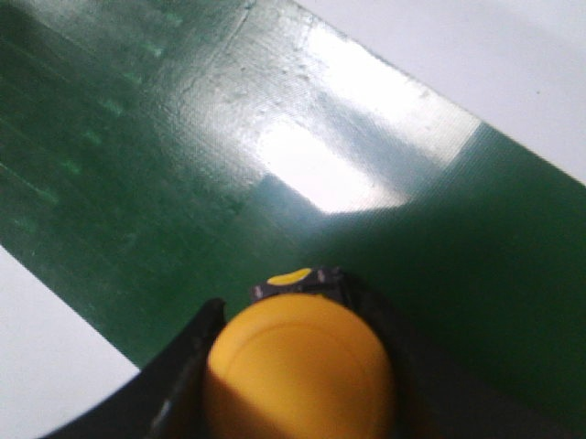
Input: What distance is the surface at x=423, y=198 from the camera at? I need it in m. Number only.
Output: 0.157
Input: Report the depth difference of the surface at x=89, y=344 with respect to the surface at x=296, y=286. I need it in m. Number only.
Output: 0.148
Input: How far apart, point to point, are the surface at x=64, y=312 and the surface at x=296, y=286? I need it in m. Number only.
Output: 0.204
Input: Figure out the depth difference between the surface at x=417, y=43 and the closer surface at x=211, y=371
I need it in m. Number only.
Output: 0.146
Input: What's the z-distance of the surface at x=64, y=312 from the camera? I need it in m. Number only.
Output: 0.261
Input: Find the real distance, not the image one, between the surface at x=423, y=198 and the surface at x=417, y=43. I need it in m. Number only.
Output: 0.111
